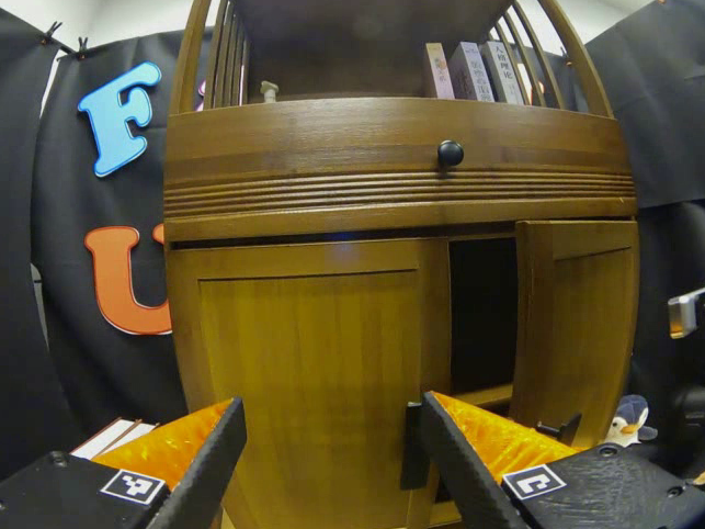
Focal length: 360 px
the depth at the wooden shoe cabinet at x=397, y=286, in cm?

32.7 centimetres

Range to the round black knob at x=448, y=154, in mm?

307 millimetres

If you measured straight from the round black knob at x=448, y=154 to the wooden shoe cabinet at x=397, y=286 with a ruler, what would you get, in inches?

5.9 inches

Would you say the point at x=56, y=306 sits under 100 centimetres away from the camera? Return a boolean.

True

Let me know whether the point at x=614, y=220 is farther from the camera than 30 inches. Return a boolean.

False

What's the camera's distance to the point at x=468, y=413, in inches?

5.0 inches

